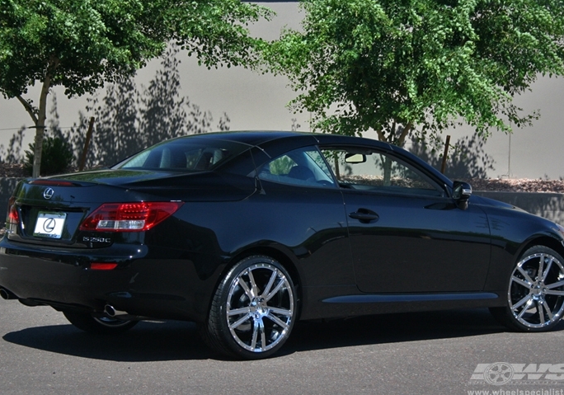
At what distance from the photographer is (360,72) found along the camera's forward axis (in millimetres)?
13071

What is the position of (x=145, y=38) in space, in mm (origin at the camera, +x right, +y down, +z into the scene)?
(-2007, -2340, 13221)

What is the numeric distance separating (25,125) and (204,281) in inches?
580

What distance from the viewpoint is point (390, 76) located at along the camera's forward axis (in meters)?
13.0

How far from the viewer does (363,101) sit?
13417 millimetres

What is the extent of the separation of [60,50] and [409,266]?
8152mm

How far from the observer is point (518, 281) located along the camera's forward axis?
7.49 meters

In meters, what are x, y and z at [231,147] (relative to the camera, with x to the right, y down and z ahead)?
(-0.37, -0.37, 6.54)

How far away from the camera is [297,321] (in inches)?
252

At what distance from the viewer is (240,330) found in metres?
6.06

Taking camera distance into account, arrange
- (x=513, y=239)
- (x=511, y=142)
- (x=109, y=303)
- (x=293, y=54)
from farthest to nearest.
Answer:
(x=511, y=142) → (x=293, y=54) → (x=513, y=239) → (x=109, y=303)

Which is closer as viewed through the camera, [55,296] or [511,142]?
[55,296]

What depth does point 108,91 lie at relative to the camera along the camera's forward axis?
746 inches

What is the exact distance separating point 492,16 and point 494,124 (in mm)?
1681

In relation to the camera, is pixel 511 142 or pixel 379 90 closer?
pixel 379 90

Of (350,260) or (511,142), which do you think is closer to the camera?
(350,260)

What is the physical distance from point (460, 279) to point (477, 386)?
5.35 ft

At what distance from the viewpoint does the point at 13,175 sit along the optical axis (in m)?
17.7

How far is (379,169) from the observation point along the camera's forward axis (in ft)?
25.1

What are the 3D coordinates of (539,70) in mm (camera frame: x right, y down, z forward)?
(3666, -1806, 12743)

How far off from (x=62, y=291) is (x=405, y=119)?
8.63 m

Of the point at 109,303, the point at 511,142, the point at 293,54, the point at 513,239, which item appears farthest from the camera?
the point at 511,142

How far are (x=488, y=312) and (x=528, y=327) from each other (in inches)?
50.4
